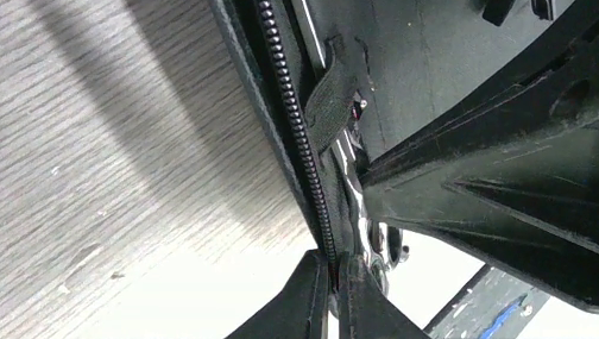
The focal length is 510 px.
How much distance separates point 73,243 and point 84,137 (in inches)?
1.22

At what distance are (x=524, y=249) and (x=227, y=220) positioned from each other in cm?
9.6

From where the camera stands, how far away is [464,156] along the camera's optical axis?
0.417 ft

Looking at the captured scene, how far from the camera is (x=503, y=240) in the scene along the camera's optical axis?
0.483ft

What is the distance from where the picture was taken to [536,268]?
14.0cm

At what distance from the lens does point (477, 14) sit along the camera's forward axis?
0.21 meters

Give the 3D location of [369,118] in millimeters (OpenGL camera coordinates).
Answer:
(27, 19, -196)

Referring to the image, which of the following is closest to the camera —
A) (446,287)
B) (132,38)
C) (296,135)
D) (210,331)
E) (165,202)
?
(296,135)

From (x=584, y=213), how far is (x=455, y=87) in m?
0.11

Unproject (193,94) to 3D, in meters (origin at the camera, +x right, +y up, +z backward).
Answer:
(-0.030, 0.021, -0.153)

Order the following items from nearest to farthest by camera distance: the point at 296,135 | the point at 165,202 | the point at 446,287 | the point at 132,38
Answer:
the point at 296,135
the point at 132,38
the point at 165,202
the point at 446,287

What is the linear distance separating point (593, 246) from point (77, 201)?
5.31 inches

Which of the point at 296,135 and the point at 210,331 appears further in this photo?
the point at 210,331

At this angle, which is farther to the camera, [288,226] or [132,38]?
[288,226]

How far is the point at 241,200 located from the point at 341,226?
50mm

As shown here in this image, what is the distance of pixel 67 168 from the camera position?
0.14 m

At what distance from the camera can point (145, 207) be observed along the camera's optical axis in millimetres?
156

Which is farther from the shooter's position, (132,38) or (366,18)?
(366,18)

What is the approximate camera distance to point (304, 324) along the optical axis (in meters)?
0.09

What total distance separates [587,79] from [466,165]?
3.9 cm

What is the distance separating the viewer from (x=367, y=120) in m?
0.20

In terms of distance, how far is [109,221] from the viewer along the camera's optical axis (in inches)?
5.95

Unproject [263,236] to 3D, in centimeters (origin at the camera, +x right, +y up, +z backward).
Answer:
(-1.3, -2.5, -18.9)
